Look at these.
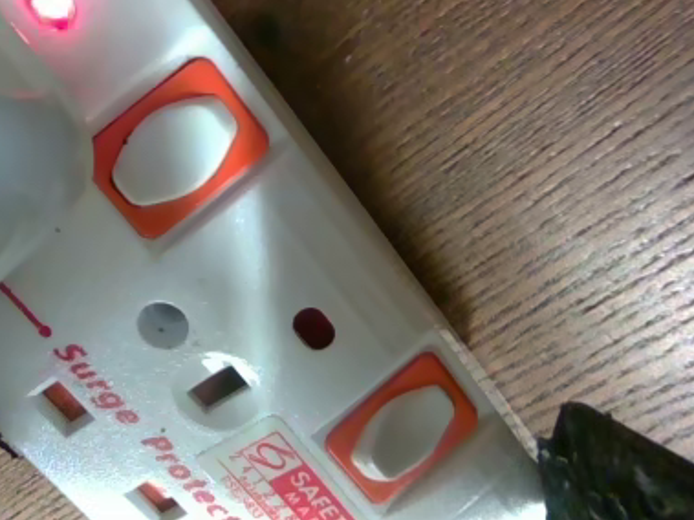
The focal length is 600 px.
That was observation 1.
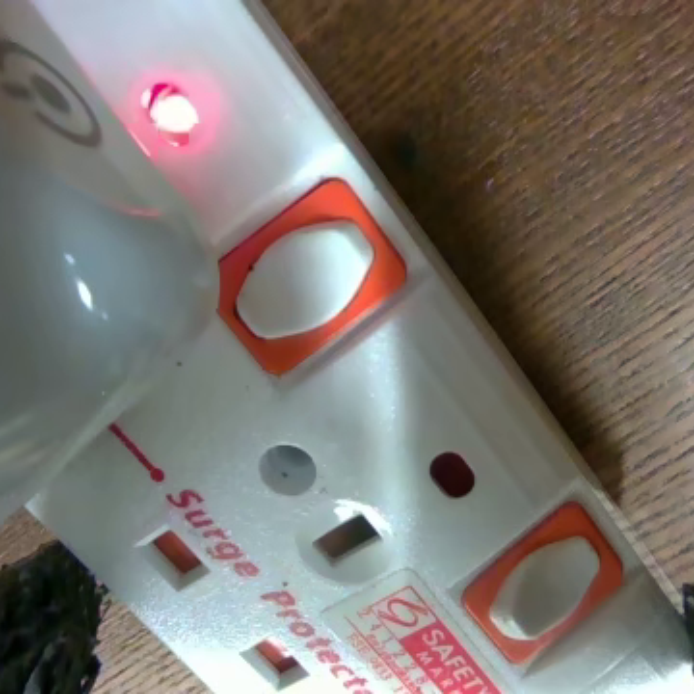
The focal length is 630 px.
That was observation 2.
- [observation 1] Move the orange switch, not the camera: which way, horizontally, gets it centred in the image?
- Right
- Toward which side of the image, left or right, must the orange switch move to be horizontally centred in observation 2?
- Left
